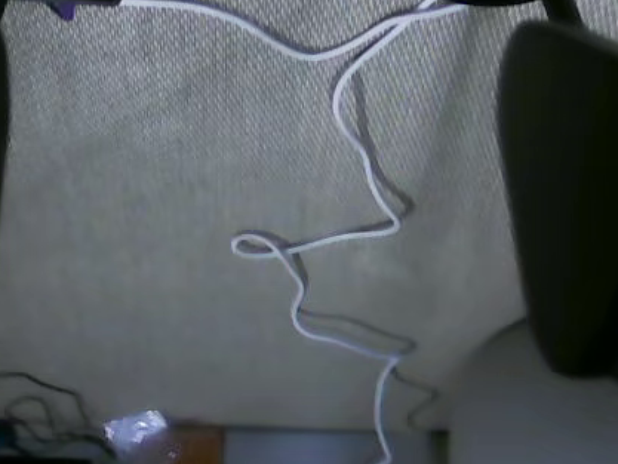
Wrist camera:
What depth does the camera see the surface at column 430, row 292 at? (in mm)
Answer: 1160
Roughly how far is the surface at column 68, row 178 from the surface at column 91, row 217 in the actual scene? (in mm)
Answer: 82
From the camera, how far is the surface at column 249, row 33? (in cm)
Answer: 74.8
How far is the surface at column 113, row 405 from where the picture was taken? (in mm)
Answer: 1463
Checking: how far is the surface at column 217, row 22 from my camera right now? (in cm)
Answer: 73.5
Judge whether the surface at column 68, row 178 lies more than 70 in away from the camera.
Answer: No.
